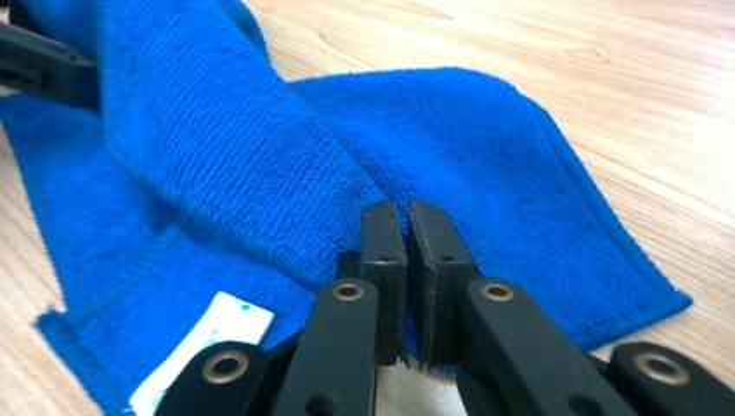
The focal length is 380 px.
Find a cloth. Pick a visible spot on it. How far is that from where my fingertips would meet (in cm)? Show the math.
Where the fingertips would meet: at (396, 229), depth ≈ 11.2 cm
Cloth: at (203, 184), depth ≈ 11.0 cm
Ahead = object depth − fingertip depth = 11.0 − 11.2 = -0.2 cm
Right of the fingertips ≈ -5.6 cm
Down from the fingertips ≈ -1.3 cm
Total distance = √(ahead² + right² + down²) = √((-0.2)² + (-5.6)² + (-1.3)²) = 5.8 cm
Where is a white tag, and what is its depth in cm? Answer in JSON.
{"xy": [233, 321], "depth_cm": 9.7}
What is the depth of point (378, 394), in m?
0.106
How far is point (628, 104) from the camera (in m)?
0.167
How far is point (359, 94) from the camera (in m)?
0.164
